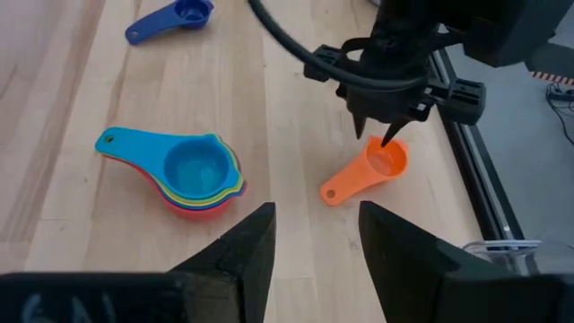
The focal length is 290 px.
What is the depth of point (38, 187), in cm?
29.4
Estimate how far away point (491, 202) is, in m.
0.409
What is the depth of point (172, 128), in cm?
36.0
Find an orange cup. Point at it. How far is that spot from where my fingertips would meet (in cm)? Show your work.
Where the fingertips would meet: at (317, 212), depth ≈ 10.9 cm
Orange cup: at (378, 165), depth ≈ 38.9 cm
Forward = object depth - fingertip depth = 38.9 - 10.9 = 28.0 cm
Right of the fingertips ≈ 10.9 cm
Down from the fingertips ≈ -1.6 cm
Total distance = √(forward² + right² + down²) = √(28.0² + 10.9² + (-1.6)²) = 30.1 cm
